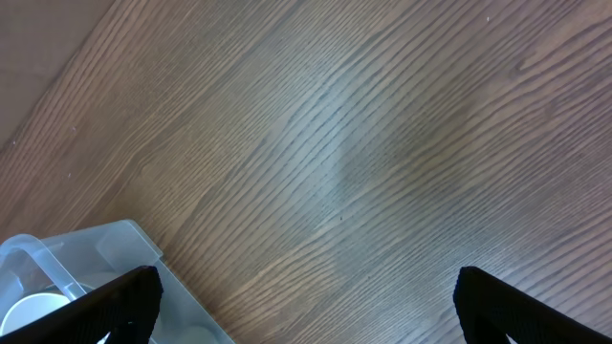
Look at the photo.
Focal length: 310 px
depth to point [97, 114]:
40.3 cm
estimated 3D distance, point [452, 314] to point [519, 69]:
27.0 cm
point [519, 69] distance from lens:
30.4 cm
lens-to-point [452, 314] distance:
34.6 cm
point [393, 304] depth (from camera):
35.8 cm
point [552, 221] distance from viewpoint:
31.5 cm
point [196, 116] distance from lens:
37.6 cm
